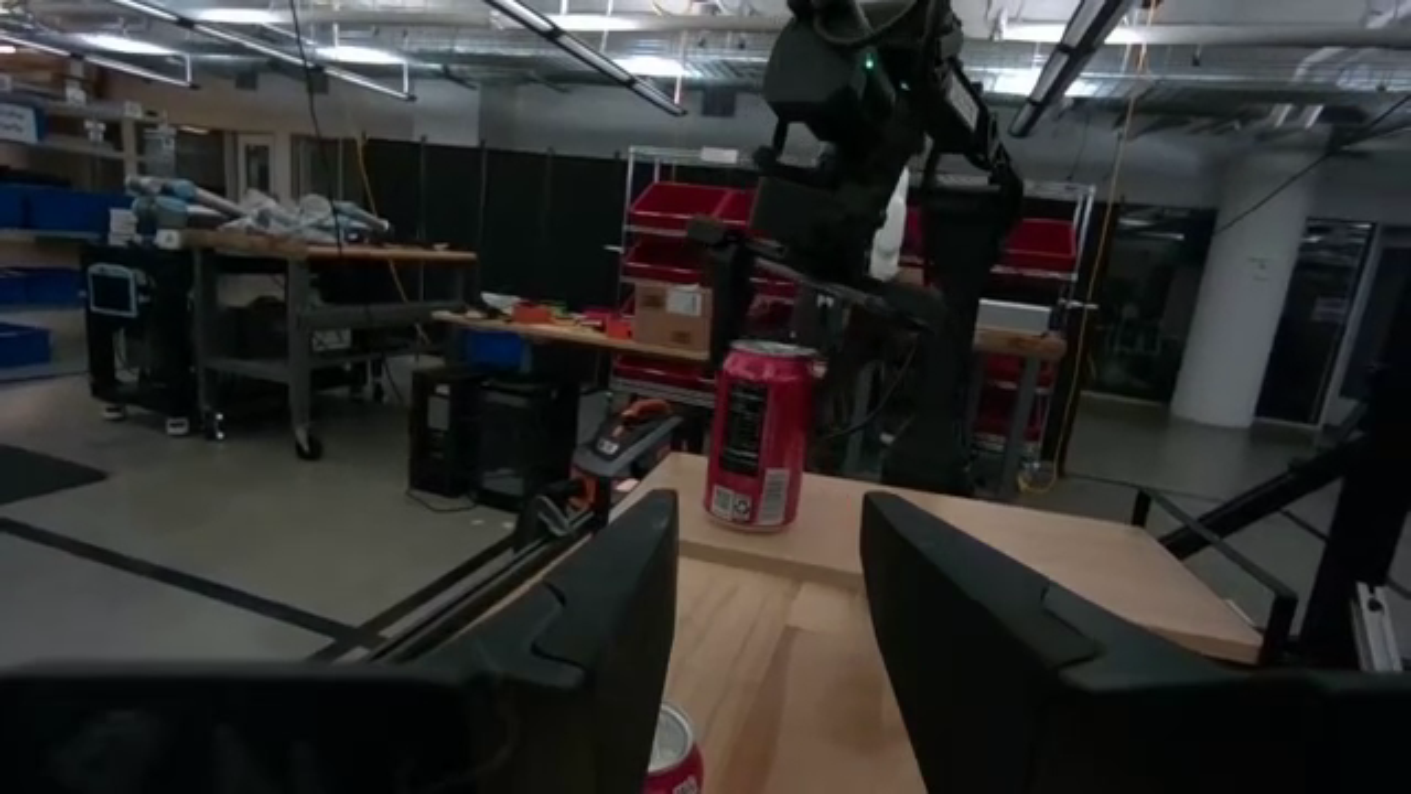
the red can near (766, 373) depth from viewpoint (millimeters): 457
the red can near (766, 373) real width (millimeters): 62
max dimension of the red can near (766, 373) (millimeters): 127
